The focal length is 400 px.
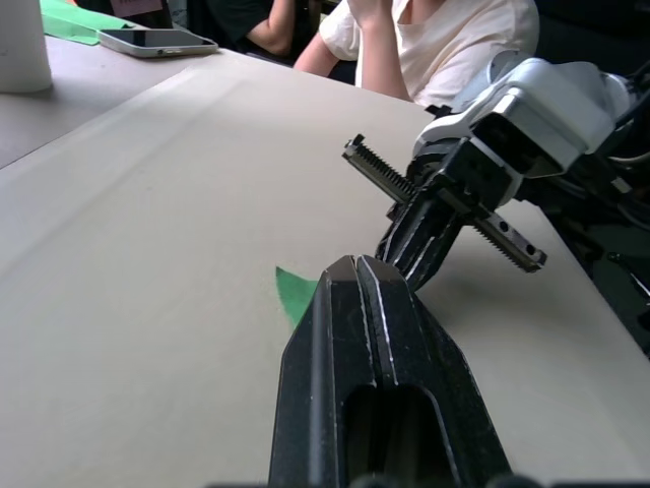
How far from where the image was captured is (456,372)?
64 mm

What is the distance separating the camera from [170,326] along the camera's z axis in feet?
0.572

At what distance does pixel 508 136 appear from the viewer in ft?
0.601

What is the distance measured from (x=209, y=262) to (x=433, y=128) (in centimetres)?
14.4

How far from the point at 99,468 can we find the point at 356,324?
0.113 m

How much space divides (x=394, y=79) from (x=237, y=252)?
664 millimetres

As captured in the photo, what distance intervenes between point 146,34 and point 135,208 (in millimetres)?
399

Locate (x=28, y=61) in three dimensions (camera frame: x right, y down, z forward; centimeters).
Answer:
(-21.7, -13.3, 29.1)

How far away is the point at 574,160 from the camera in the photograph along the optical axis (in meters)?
0.174

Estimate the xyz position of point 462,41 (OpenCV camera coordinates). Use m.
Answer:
(0.262, -0.383, 0.756)

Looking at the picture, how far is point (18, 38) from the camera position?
277mm

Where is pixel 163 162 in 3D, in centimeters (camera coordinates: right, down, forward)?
(-11.5, -5.7, 28.5)

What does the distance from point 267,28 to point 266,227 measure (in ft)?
3.340

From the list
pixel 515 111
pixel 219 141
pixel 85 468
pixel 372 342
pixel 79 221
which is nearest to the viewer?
pixel 372 342

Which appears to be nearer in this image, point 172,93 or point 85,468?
point 85,468

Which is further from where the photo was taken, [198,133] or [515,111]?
[198,133]

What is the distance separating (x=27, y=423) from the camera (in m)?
0.131

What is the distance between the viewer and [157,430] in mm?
139

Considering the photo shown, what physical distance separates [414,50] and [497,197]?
2.326 ft

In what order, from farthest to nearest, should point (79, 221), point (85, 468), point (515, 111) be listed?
1. point (79, 221)
2. point (515, 111)
3. point (85, 468)

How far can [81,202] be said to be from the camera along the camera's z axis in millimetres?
228

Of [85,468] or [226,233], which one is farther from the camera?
[226,233]

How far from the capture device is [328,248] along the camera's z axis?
0.803ft
